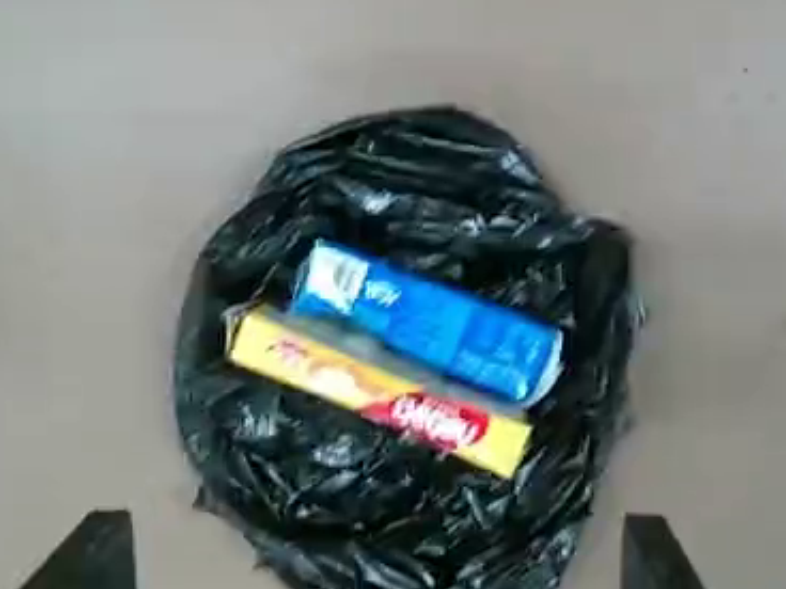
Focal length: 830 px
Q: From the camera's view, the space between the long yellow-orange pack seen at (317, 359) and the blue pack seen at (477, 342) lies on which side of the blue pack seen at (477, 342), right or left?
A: left
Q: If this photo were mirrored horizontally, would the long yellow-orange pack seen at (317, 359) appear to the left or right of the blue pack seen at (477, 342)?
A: right
